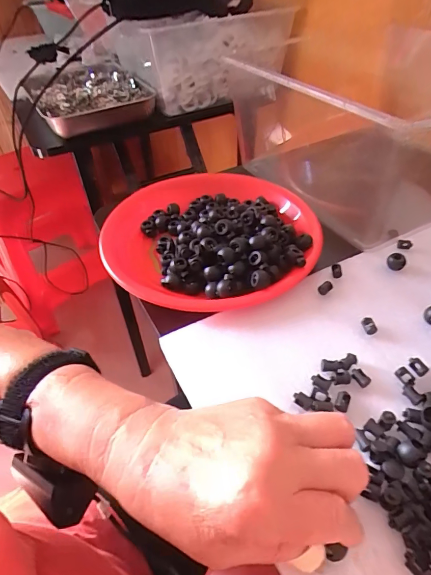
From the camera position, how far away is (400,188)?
55.6cm

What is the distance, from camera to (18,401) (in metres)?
0.24

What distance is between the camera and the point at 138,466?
197 millimetres

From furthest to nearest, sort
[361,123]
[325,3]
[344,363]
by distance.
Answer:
[325,3]
[361,123]
[344,363]

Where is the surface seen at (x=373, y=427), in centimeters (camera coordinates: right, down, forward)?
(10.8, 9.6, 26.0)

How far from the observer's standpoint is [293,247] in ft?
1.23

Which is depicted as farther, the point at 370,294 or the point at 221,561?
the point at 370,294

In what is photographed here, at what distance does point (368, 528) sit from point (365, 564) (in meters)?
0.02

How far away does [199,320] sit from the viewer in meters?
0.34

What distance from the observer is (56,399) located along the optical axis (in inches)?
9.21

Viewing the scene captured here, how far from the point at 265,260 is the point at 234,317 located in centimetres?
6.3

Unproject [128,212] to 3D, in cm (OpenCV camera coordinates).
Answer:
(-10.0, -8.5, 43.6)

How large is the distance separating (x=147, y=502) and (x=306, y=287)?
230mm

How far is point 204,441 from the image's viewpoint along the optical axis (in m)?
0.20

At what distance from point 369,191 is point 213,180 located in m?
0.25

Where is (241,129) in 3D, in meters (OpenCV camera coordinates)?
(0.053, -0.327, 0.789)

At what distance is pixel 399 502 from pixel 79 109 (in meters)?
0.63

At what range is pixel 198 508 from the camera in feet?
0.58

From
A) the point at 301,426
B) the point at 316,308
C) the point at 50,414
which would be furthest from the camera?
the point at 316,308

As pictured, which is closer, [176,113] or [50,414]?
[50,414]

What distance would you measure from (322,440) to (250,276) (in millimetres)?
174

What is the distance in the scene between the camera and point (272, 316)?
33.4 cm

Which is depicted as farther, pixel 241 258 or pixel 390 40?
pixel 390 40
